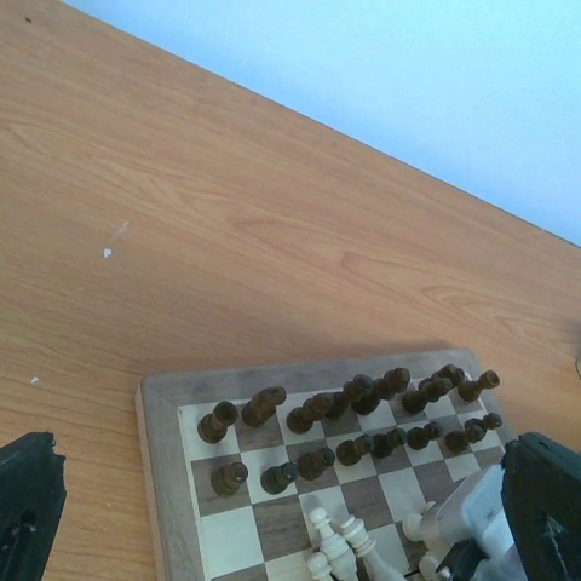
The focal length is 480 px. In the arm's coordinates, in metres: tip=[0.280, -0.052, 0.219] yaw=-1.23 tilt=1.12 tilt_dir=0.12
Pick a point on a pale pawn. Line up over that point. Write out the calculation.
Pale pawn: at (333, 545)
Going straight down, the gripper lands at: (119, 573)
Error right in the image ≈ 0.107 m
Error up in the image ≈ 0.016 m
Image right, in the arm's axes = (cos(yaw), sin(yaw)) = (cos(-1.23), sin(-1.23)) = (0.334, -0.942)
Image up, in the arm's axes = (-sin(yaw), cos(yaw)) = (0.942, 0.334)
Move = error right * image right + error up * image up = 0.107 * (0.334, -0.942) + 0.016 * (0.942, 0.334) = (0.051, -0.095) m
New position = tip + move = (0.280, -0.052) + (0.051, -0.095) = (0.331, -0.147) m
Distance to move = sqrt(0.051^2 + (-0.095)^2) = 0.108 m
Lined up before the move (within 0.02 m)? 0.108 >= 0.02, so no
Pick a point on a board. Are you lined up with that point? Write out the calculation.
Board: at (252, 535)
Going straight down, the gripper lands at: (119, 573)
Error right in the image ≈ 0.064 m
Error up in the image ≈ 0.020 m
Image right, in the arm's axes = (cos(yaw), sin(yaw)) = (cos(-1.23), sin(-1.23)) = (0.334, -0.942)
Image up, in the arm's axes = (-sin(yaw), cos(yaw)) = (0.942, 0.334)
Move = error right * image right + error up * image up = 0.064 * (0.334, -0.942) + 0.020 * (0.942, 0.334) = (0.040, -0.054) m
New position = tip + move = (0.280, -0.052) + (0.040, -0.054) = (0.320, -0.106) m
Distance to move = sqrt(0.040^2 + (-0.054)^2) = 0.067 m
Lined up (within 0.02 m)? 0.067 >= 0.02, so no
